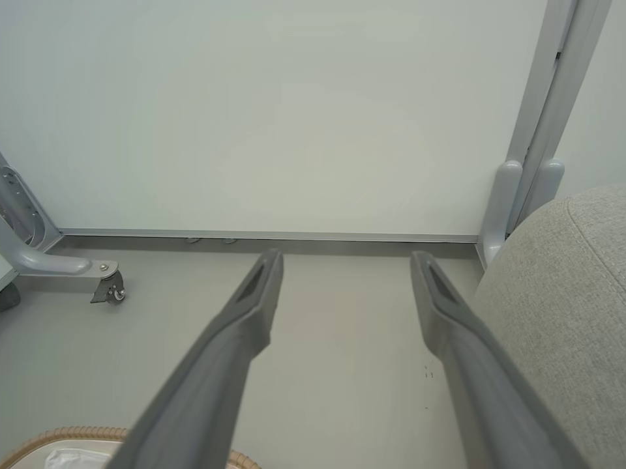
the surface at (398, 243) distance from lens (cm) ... 71
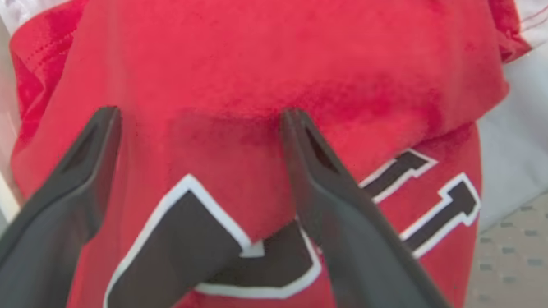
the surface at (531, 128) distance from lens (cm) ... 22
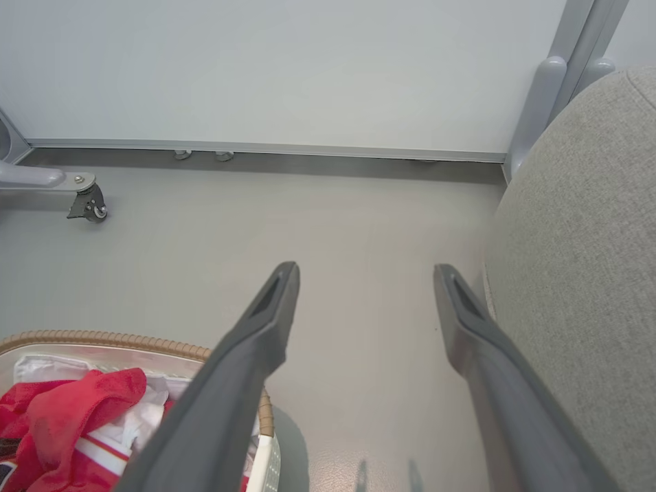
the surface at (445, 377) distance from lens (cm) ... 40
